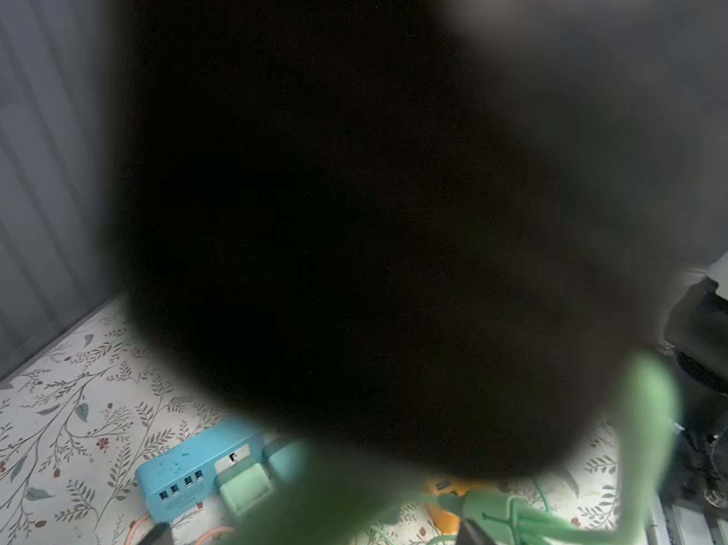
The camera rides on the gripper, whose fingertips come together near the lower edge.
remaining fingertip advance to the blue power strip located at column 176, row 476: 16.6 cm
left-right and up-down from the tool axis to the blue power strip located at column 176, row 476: 11.5 cm to the left and 16.3 cm down
